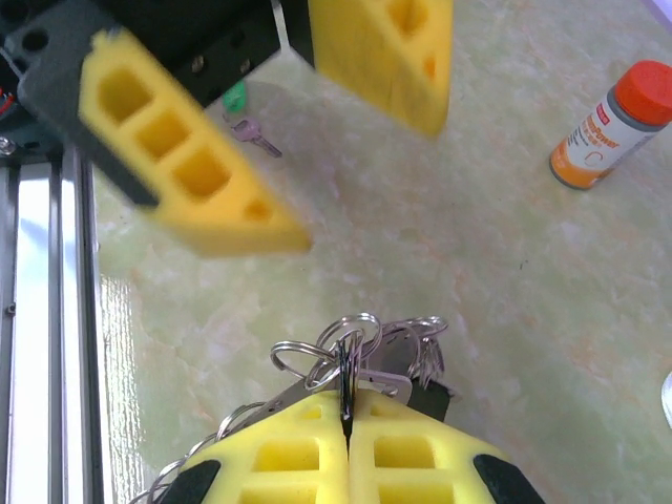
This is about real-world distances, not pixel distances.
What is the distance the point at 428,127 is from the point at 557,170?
337 millimetres

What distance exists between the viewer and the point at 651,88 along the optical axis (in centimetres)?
30.6

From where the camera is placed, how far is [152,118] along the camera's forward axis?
0.293 ft

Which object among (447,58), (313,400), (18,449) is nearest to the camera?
(313,400)

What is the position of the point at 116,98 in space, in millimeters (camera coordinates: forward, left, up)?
(92, 50, 35)

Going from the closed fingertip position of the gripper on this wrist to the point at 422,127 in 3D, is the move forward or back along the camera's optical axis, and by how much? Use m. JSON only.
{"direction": "forward", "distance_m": 0.025}

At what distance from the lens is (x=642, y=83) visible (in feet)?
1.01

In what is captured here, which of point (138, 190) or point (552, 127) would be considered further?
point (552, 127)

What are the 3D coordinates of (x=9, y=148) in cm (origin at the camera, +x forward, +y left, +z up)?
(31.6, 25.7, 8.1)

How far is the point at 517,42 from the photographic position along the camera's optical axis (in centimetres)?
48.3

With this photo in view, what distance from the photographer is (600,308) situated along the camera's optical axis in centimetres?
34.4

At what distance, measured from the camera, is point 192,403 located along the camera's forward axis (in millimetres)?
268

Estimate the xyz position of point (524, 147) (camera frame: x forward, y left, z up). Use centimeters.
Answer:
(41.1, -18.7, 10.6)

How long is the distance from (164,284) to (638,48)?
0.62 m

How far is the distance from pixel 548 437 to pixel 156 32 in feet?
1.09

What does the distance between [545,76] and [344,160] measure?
10.84 inches

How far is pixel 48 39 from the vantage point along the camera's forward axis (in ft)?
0.29

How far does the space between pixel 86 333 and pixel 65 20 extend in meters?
0.24

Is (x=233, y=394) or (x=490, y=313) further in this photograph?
(x=490, y=313)

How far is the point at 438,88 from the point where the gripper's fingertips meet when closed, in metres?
0.08

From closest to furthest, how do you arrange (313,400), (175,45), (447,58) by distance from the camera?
1. (313,400)
2. (447,58)
3. (175,45)

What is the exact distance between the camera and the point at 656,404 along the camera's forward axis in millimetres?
315

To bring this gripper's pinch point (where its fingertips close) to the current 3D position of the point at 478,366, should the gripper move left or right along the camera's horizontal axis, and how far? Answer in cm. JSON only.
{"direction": "right", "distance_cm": 10.3}

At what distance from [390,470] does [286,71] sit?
16.22 inches

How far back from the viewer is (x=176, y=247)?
313 mm

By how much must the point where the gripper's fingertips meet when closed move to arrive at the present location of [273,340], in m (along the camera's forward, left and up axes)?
(0.201, 0.049, -0.027)

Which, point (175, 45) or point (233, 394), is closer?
point (175, 45)
